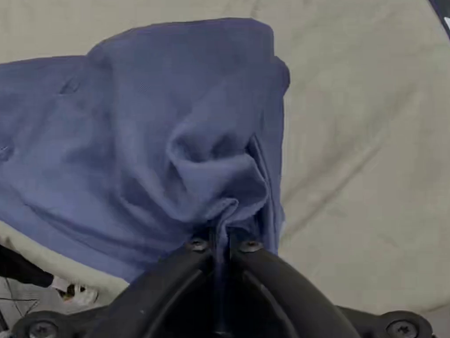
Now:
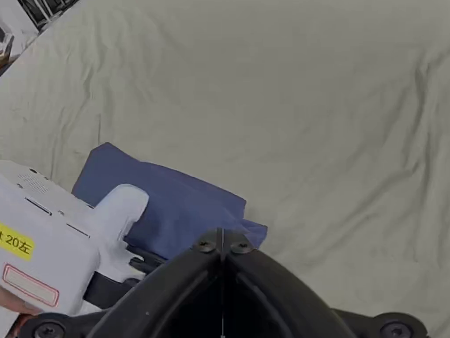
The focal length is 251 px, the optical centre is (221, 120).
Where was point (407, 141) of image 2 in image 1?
[233, 2]
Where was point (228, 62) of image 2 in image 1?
out of view
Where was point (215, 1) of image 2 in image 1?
out of view
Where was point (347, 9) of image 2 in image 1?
out of view
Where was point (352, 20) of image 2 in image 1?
out of view
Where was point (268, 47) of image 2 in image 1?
out of view
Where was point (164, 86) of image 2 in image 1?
[27, 3]
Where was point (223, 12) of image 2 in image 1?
out of view
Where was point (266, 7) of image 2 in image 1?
out of view
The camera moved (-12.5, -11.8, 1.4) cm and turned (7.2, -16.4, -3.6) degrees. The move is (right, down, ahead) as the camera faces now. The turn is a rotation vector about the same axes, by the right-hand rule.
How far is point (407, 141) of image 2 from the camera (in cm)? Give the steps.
In image 1: (233, 2)
Lens distortion: too large to triangulate
Depth ~ 24.2 cm
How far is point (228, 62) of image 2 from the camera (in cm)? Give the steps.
In image 1: out of view, so can't triangulate
Depth ~ 40.9 cm
